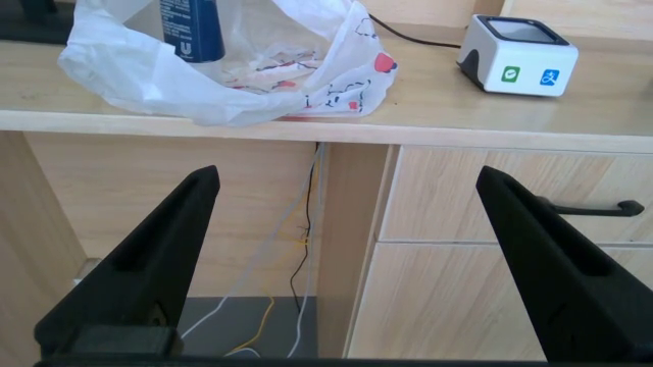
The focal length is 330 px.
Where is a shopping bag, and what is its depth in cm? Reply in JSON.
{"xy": [255, 70], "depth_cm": 38.9}
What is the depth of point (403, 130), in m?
0.30
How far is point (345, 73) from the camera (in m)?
0.31
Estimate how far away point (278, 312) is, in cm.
115.7
